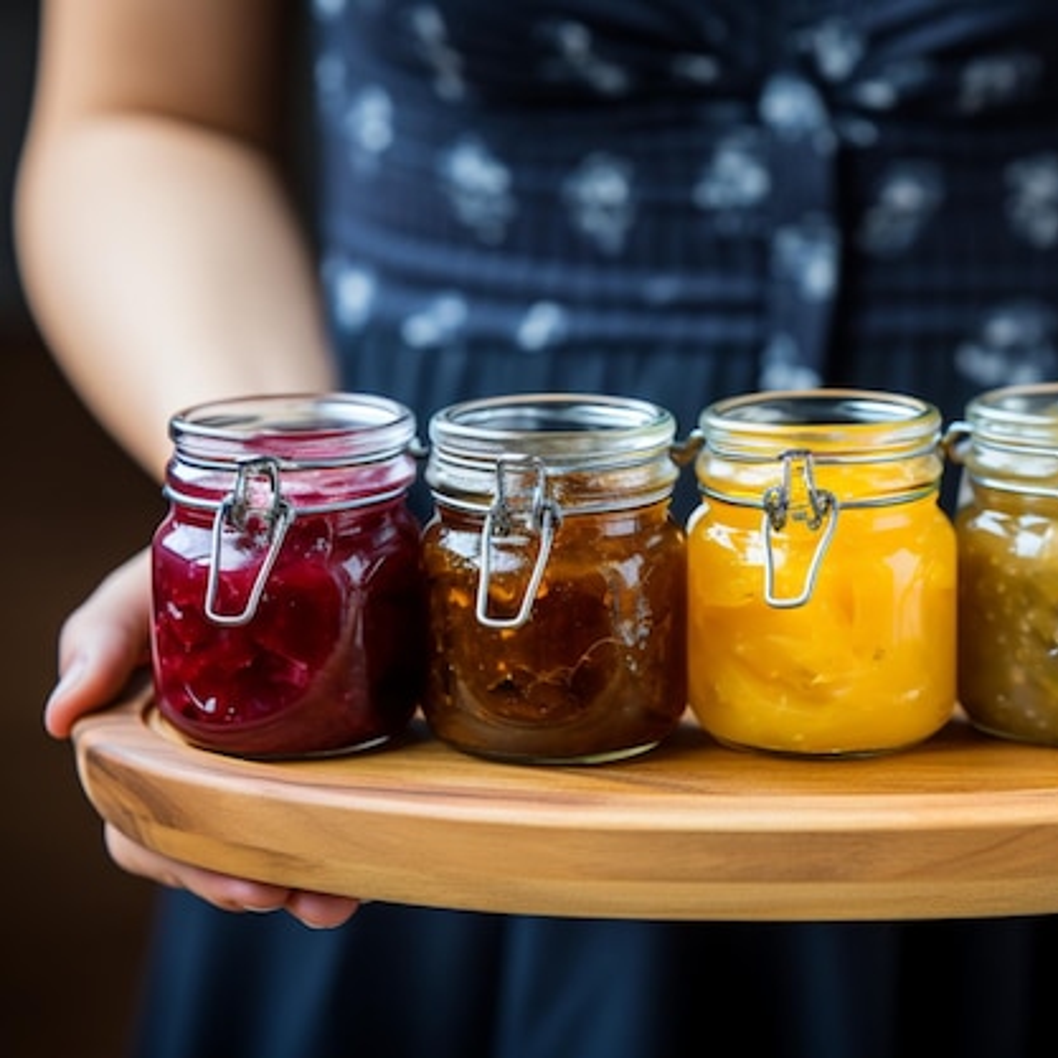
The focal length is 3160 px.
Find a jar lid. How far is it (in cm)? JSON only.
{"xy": [551, 450], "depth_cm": 88.0}
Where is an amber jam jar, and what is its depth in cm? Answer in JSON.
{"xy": [554, 579], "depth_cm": 86.8}
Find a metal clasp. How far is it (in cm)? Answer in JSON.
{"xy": [503, 526], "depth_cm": 87.3}
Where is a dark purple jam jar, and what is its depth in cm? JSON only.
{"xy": [290, 577], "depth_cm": 87.0}
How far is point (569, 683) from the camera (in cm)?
87.3
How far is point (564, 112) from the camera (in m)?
1.055
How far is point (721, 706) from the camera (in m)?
0.895
